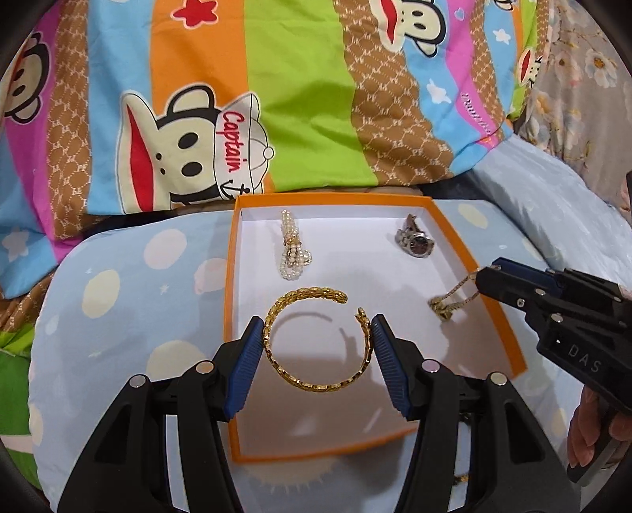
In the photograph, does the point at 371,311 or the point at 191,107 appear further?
the point at 191,107

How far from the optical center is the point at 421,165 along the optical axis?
13.15 inches

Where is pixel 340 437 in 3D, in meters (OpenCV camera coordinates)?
(0.015, 0.111, 0.118)

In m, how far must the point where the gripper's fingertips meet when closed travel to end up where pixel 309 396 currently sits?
0.054

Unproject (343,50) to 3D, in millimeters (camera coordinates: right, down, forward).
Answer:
(41, -310, 266)

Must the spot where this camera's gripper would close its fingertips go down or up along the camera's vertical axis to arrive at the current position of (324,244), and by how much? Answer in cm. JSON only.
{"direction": "up", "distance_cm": 4.5}

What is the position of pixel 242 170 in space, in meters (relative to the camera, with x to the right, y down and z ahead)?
(-0.094, -0.111, 0.290)

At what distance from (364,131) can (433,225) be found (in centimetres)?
17.9

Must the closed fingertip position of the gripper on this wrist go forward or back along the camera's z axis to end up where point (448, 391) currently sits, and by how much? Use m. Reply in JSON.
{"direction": "back", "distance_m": 0.074}

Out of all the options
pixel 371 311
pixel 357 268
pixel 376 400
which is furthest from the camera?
pixel 357 268

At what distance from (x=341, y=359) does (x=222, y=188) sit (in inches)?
9.14

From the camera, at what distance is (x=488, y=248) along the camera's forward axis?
0.244 meters

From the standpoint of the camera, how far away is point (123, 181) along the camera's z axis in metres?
0.227

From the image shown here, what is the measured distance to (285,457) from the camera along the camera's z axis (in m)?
0.107

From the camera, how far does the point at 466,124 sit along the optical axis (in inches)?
14.33

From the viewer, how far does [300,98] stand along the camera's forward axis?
27.6cm

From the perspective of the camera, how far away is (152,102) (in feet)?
0.633

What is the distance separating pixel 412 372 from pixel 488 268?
10.3 centimetres

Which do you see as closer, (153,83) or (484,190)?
(153,83)

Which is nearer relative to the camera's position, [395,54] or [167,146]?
[167,146]

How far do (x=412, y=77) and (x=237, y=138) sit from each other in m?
0.323

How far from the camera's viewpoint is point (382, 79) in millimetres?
297

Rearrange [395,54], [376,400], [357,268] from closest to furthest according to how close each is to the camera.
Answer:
[376,400] → [357,268] → [395,54]

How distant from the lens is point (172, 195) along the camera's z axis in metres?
0.256

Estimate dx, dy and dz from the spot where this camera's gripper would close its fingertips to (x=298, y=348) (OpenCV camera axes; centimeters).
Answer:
(-1.1, 2.8, 2.5)

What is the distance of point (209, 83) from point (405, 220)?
295 mm

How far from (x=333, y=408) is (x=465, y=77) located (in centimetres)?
66.9
